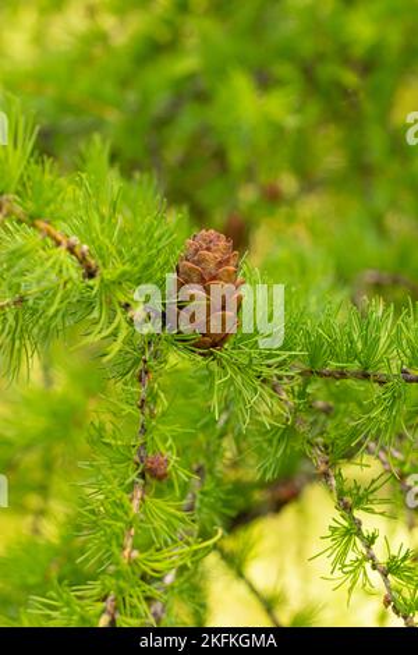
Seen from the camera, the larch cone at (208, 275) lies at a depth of 39.8 cm.
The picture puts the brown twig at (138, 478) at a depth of 39.1 cm.
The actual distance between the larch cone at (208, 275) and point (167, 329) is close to 1.9 cm.
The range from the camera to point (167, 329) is 40.0 cm.
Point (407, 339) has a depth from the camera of 40.6 cm.
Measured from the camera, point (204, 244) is 40.2 cm away.
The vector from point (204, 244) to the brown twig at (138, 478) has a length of 6.7 cm.
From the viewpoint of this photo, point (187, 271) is 39.8 cm away.
